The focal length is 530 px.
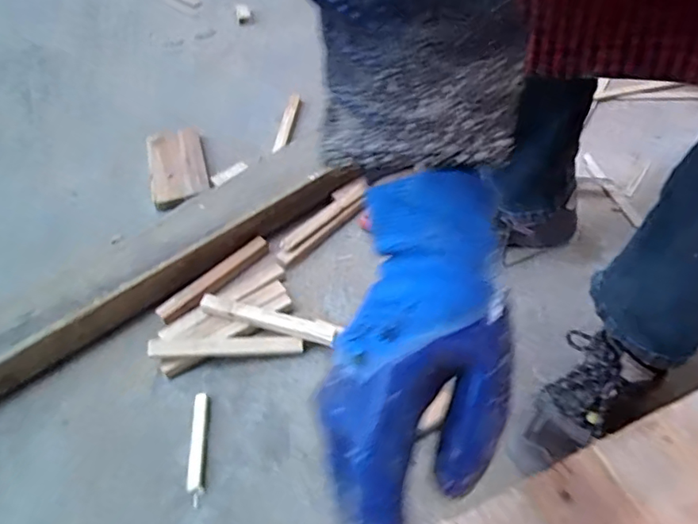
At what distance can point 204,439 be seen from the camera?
59.9 cm

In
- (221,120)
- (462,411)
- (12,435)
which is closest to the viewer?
(462,411)

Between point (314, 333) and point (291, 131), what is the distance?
0.433 metres

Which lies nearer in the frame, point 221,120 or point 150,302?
point 150,302

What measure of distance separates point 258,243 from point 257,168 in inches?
5.21

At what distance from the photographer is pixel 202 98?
1.053 meters

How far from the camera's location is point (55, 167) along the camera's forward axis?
89.0 centimetres

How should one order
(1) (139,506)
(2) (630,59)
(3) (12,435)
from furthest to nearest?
(3) (12,435)
(1) (139,506)
(2) (630,59)

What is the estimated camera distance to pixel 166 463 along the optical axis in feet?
1.905

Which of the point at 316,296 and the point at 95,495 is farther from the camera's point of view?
the point at 316,296

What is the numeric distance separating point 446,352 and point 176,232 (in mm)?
573

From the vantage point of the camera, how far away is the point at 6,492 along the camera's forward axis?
0.570 meters

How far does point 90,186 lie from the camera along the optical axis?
2.985 feet

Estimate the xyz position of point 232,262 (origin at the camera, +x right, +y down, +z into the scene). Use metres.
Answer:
(-0.163, 0.000, 0.744)

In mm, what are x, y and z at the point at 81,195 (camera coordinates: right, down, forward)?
(-455, -113, 894)

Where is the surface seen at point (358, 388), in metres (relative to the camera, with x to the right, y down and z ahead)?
(0.004, 0.056, 0.237)

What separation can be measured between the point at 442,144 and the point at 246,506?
462 millimetres

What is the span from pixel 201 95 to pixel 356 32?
87.8 centimetres

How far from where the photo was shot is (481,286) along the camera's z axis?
0.247 metres

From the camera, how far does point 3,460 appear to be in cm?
59.1

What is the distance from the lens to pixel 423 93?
255 mm

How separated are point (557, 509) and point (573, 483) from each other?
25mm

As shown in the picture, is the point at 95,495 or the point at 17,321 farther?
the point at 17,321
